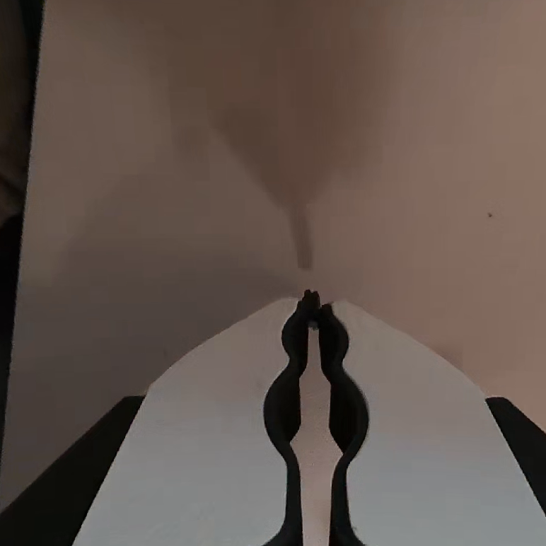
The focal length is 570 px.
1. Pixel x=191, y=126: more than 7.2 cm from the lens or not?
yep
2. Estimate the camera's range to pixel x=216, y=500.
7.5 cm
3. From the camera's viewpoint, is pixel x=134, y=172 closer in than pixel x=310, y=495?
yep
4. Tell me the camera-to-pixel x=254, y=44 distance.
14.1 cm
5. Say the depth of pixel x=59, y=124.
14.8 cm
